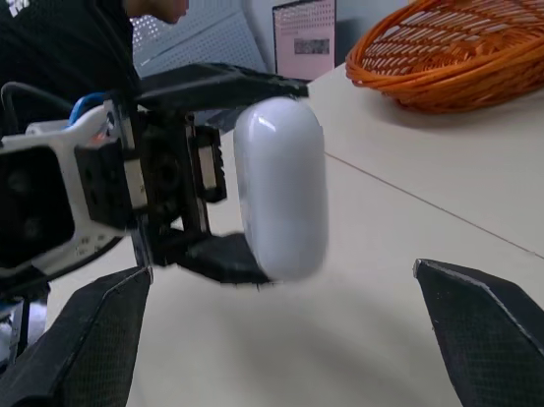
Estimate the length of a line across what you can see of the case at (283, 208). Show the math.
Actual size: about 5.0 cm
Edges: (276, 98), (288, 280)
Size in the image = sqrt((288 - 276)^2 + (280 - 98)^2) = 182 px
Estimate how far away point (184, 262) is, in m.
0.168
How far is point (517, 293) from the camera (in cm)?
7.2
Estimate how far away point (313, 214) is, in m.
0.097
